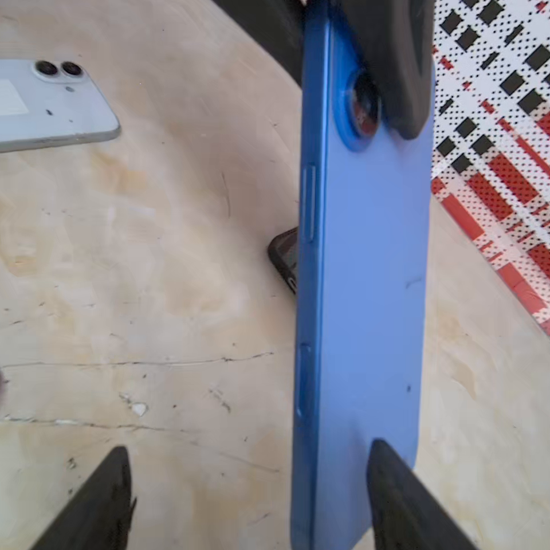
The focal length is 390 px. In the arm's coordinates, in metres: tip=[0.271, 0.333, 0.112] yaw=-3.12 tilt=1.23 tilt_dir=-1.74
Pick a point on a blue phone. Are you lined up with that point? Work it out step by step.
Blue phone: at (365, 170)
Where the gripper would land if it went straight down: (129, 527)
Offset right in the picture ≈ 0.009 m
Offset up in the picture ≈ 0.057 m
Picture right, in the arm's axes = (cos(yaw), sin(yaw)) = (cos(-3.12), sin(-3.12)) = (-1.000, -0.022)
Picture up, in the arm's axes = (-sin(yaw), cos(yaw)) = (0.022, -1.000)
Move = offset right × picture right + offset up × picture up = 0.009 × (-1.000, -0.022) + 0.057 × (0.022, -1.000) = (-0.008, -0.057) m
Goal = tip + move = (0.271, 0.333) + (-0.008, -0.057) = (0.263, 0.276) m
Length of the move = √((-0.008)² + (-0.057)²) = 0.058 m
Lined up (within 0.02 m)? 0.058 ≥ 0.02, so no
